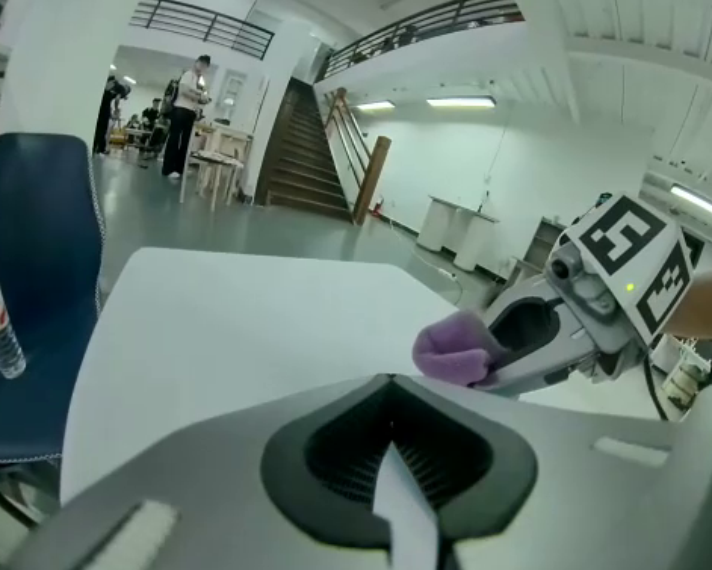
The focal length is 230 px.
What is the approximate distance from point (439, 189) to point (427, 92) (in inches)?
69.43

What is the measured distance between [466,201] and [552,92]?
185.7 cm

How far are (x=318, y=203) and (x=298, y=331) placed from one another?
282.9 centimetres

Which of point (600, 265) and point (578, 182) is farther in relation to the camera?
point (578, 182)

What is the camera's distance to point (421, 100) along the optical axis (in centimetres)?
327.8

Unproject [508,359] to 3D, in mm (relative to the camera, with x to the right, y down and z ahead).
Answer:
(117, 61, 152)

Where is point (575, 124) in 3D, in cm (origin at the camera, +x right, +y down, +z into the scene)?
(258.2, -189.1, 158.5)

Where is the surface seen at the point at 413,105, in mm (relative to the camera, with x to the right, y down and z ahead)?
(1006, -3401, 3459)

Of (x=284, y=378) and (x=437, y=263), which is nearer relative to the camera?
(x=284, y=378)

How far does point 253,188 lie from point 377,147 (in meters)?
1.626

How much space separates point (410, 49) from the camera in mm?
2159

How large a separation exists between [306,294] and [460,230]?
3.184 meters

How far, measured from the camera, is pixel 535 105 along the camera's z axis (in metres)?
1.895

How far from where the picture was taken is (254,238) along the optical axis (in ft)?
5.129

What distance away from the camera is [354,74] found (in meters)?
3.167

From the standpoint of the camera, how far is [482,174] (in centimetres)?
265.7

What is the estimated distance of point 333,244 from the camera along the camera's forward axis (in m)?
1.980

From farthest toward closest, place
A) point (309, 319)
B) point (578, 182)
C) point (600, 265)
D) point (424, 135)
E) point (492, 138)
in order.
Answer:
point (424, 135), point (492, 138), point (578, 182), point (309, 319), point (600, 265)

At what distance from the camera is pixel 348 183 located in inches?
139.60

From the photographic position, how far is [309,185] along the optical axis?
292.8 centimetres

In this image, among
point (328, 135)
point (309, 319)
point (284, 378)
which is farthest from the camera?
point (328, 135)

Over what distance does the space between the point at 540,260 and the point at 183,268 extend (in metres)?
2.957

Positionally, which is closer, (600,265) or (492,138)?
(600,265)
